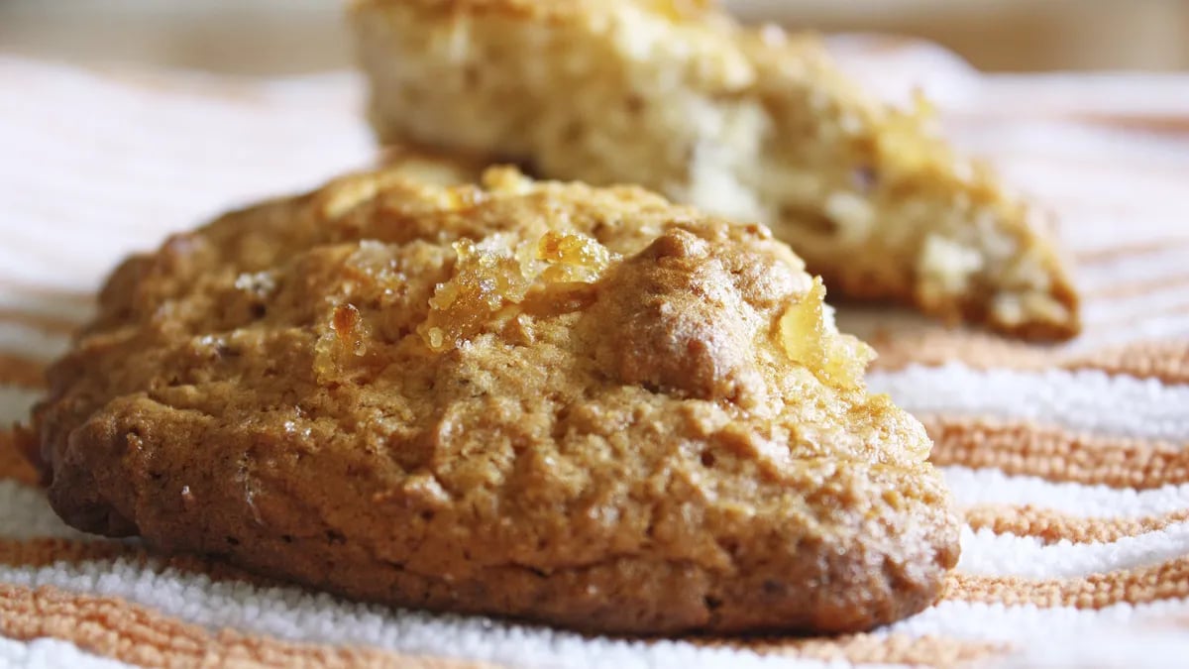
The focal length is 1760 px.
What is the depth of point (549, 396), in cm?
16.0
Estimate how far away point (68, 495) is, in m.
0.170
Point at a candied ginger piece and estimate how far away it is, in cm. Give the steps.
Location: (505, 281)
Edges: (417, 329), (595, 241)
Apparent size = √((595 − 417)² + (329 − 241)²) = 199 px
Actual size ≈ 1.9 cm
Depth = focal length × actual size ÷ apparent size = 1760 × 1.9 ÷ 199 = 16.8 cm
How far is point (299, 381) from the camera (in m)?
0.167
